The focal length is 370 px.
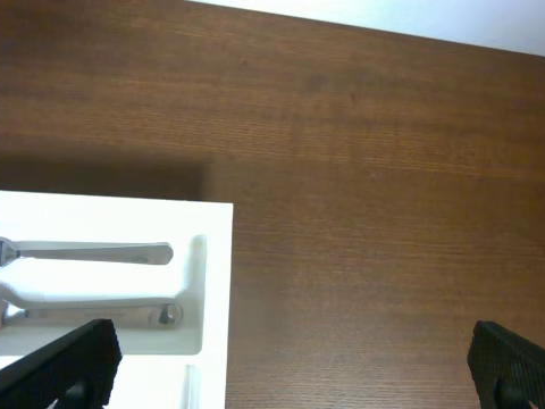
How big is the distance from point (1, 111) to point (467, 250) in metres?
0.452

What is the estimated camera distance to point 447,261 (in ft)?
1.174

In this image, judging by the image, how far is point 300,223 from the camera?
34.6 centimetres

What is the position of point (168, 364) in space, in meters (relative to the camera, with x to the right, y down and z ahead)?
(-0.076, 0.118, 0.275)

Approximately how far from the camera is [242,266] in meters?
0.335

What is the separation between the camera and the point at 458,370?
34.4 cm

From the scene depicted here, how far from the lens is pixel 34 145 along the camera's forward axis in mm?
329

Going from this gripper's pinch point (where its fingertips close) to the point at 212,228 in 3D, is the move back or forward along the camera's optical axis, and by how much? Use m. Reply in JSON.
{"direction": "forward", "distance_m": 0.192}

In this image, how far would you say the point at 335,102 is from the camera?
367 millimetres

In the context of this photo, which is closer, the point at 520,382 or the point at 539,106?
the point at 520,382

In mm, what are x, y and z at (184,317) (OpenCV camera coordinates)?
(-75, 98, 322)

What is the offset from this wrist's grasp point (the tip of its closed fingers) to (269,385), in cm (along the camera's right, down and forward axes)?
(-0.6, 12.5, 22.9)

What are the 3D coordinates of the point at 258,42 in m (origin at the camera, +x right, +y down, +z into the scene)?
(-0.014, -0.161, 0.366)

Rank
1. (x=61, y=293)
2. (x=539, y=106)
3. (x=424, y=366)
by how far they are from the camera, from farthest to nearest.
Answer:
1. (x=539, y=106)
2. (x=424, y=366)
3. (x=61, y=293)

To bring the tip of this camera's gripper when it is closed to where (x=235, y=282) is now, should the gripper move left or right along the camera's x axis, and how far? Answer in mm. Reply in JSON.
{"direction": "left", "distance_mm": 37}

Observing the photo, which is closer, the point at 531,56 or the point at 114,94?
the point at 114,94

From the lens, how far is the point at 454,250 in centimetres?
36.0

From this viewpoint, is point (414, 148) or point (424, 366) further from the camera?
point (414, 148)

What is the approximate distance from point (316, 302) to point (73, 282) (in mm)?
210

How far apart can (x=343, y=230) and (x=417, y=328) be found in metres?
0.118

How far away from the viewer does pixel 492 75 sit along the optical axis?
1.289 ft

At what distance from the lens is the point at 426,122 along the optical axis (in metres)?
0.376

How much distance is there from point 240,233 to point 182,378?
0.435 feet

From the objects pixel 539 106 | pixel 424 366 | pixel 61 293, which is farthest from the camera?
pixel 539 106

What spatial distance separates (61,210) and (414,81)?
350 mm

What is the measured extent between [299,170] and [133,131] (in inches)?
6.16

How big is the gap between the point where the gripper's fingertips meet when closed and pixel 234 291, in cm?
24.3
